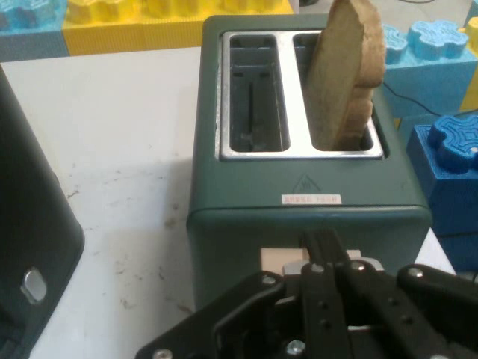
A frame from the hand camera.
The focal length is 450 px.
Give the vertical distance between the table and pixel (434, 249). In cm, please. 0.0 cm
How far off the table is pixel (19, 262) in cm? 6.6 cm
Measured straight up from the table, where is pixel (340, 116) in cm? 16.1 cm
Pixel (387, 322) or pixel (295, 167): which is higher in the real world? pixel (387, 322)
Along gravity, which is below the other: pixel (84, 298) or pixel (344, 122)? pixel (84, 298)
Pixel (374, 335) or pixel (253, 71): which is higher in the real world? pixel (374, 335)
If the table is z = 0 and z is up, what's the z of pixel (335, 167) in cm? 15.7 cm
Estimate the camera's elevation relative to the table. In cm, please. 32.8 cm
